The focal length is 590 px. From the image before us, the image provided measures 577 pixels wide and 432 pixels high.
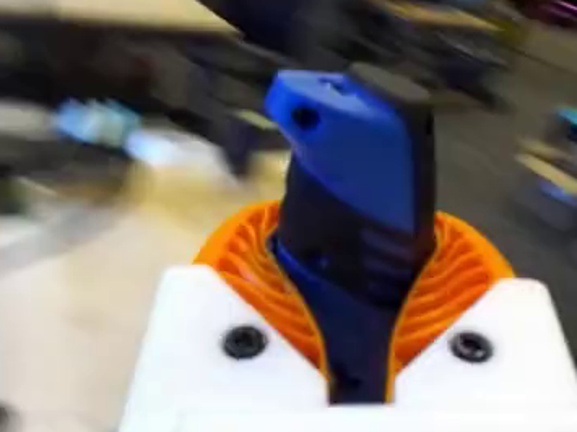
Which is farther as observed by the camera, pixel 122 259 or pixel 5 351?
pixel 122 259

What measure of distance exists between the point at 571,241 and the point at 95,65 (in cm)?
252.5

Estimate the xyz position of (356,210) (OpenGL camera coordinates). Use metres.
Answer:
(0.019, 0.002, -0.161)

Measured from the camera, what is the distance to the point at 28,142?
86.5 cm

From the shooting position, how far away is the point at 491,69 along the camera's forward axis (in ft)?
16.99

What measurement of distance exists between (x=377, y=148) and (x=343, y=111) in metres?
0.01

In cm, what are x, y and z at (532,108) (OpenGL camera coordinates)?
(233.9, 103.8, -546.8)

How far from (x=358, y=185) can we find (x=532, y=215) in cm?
346.8

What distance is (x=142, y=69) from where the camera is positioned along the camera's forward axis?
2377 millimetres

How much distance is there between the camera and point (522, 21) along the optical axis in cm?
546.8

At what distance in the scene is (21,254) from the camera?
0.68m

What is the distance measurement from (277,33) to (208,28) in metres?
0.95

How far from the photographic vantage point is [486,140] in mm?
4361

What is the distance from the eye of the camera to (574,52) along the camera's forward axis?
5.39 m

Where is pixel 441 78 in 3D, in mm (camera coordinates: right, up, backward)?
(1346, 1214, -5088)

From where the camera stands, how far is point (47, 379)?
1.770ft

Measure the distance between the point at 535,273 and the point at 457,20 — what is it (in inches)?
105.42

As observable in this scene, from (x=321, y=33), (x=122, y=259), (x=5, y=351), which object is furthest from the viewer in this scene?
(x=321, y=33)

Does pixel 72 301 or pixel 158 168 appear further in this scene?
pixel 158 168

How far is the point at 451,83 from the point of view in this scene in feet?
16.84

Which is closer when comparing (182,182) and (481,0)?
(182,182)

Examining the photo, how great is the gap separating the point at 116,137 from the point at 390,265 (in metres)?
0.84

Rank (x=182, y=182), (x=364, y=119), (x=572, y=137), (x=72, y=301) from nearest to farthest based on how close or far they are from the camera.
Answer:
(x=364, y=119)
(x=72, y=301)
(x=182, y=182)
(x=572, y=137)
